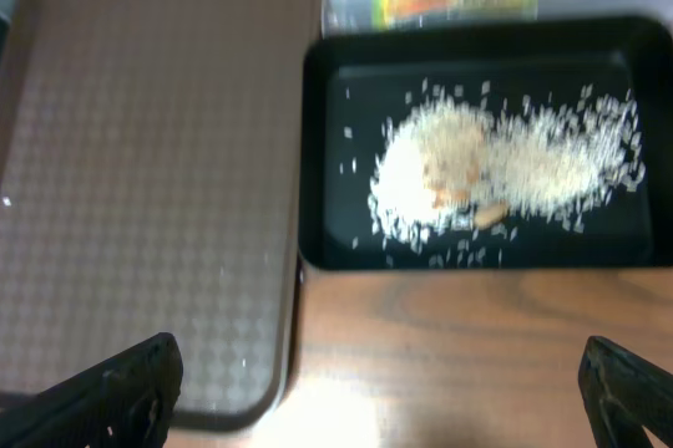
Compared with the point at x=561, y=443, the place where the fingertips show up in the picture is higher.
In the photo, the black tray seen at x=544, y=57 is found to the right of the gripper.
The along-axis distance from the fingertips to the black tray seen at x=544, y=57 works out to 0.28 m.
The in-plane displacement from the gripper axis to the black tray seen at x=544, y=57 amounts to 0.14 m right and 0.06 m up.
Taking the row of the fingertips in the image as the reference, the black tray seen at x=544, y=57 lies above it.
